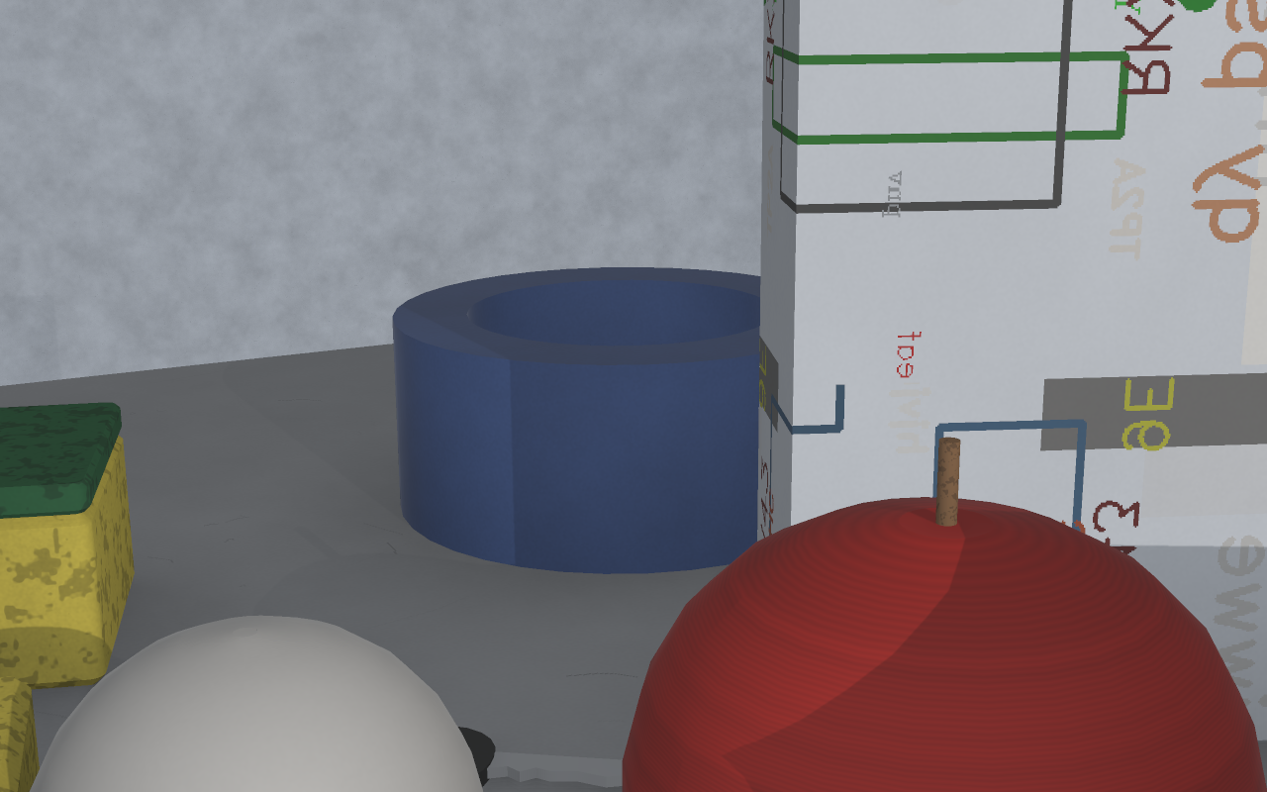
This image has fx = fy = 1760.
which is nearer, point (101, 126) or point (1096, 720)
point (1096, 720)
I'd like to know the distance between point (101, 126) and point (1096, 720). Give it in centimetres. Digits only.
273.5
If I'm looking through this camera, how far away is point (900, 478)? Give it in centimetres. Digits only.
29.1
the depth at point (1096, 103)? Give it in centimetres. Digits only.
27.7
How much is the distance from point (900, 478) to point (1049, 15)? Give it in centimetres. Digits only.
7.8
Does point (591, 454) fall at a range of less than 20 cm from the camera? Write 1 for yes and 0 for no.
0
